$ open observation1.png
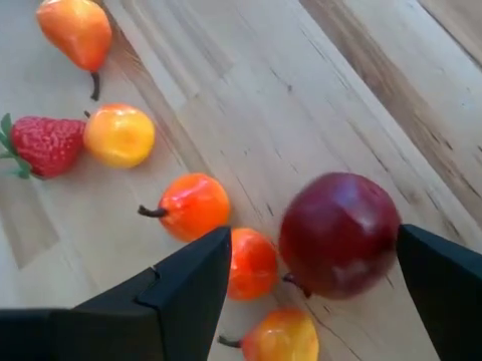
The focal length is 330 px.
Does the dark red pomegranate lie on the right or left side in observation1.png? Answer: Right
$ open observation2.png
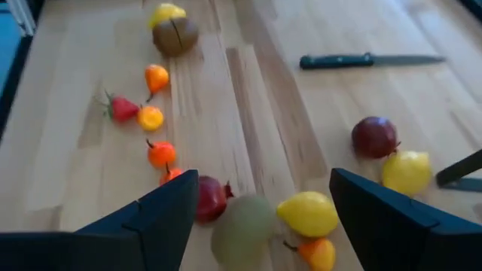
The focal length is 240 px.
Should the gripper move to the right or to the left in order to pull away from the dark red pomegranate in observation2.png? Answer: Left
